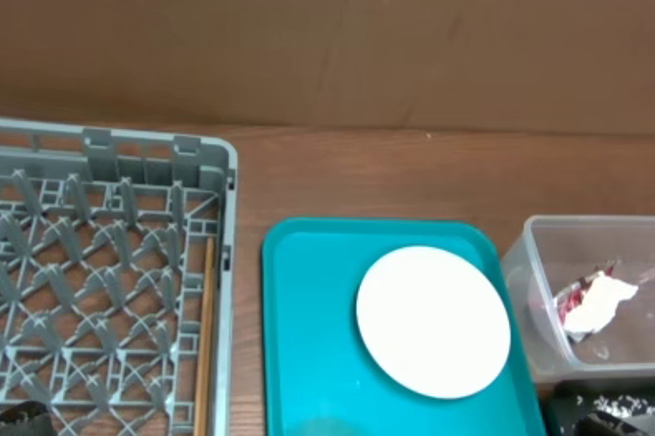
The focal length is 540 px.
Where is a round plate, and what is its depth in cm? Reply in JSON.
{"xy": [433, 317], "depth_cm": 63.7}
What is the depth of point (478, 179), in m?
0.774
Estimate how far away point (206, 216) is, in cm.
64.0
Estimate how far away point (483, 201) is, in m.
0.754
